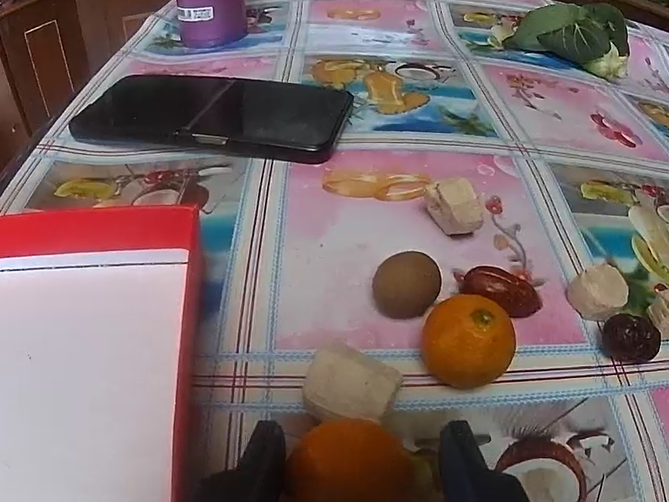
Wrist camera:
(1) Is the small round orange tangerine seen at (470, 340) narrow enough for a parallel gripper with a 4.8cm stroke? Write 1 for yes and 0 for no.
Solution: 1
(2) If the beige chunk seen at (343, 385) were picked up and set down at the small round orange tangerine, which way would it have moved across the image: left or right?
Solution: Right.
(3) With the small round orange tangerine as the reference, is the black phone to its left or right in the image?
Solution: Left.
(4) Taking the beige chunk as the fixed target, in which direction, right or left, must the purple bottle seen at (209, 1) travel within the frame?
Solution: Right.
